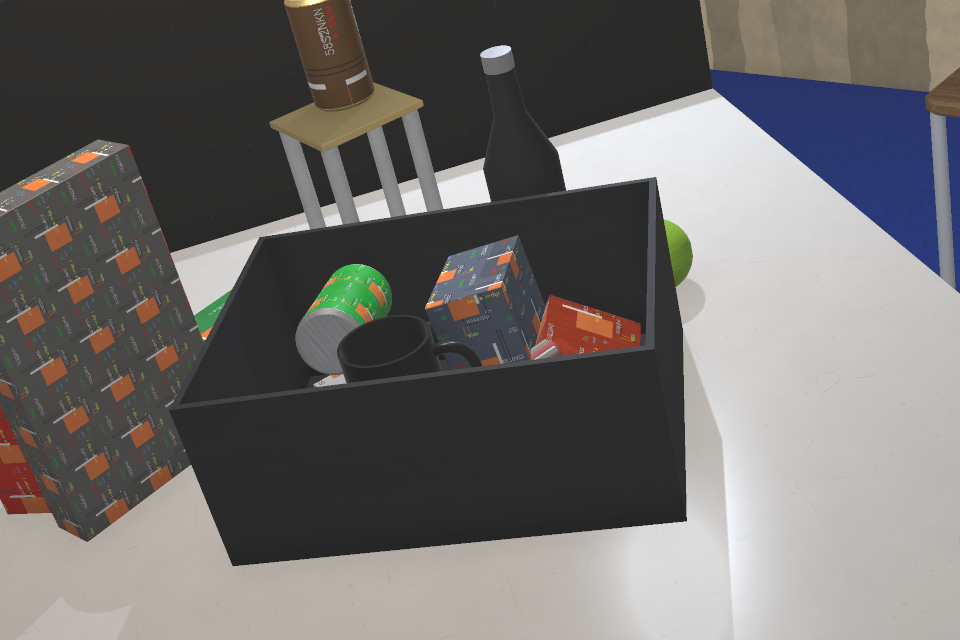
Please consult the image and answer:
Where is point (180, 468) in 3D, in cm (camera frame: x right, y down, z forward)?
(-29.6, 14.7, 136.4)

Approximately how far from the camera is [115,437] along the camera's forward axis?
4.262 feet

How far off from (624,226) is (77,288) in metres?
0.511

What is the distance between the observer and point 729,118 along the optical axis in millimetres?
1794

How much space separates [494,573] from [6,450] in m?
0.508

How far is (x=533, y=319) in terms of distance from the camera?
1.254m

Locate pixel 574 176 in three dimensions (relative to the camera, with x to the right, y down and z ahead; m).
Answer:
(0.120, -0.182, 1.748)

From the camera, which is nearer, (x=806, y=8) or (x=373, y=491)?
(x=373, y=491)

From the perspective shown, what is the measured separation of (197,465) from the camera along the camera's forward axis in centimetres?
116.1

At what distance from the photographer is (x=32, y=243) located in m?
1.197

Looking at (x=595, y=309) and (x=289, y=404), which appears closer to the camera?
(x=289, y=404)

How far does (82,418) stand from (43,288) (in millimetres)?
132

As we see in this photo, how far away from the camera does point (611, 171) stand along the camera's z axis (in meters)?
1.737

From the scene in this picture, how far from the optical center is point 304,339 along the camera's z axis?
124.8 centimetres

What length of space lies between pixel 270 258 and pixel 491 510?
0.393m

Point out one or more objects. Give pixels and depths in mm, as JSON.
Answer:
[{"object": "box", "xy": [488, 304], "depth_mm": 1183}]

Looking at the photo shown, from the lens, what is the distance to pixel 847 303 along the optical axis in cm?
135.8
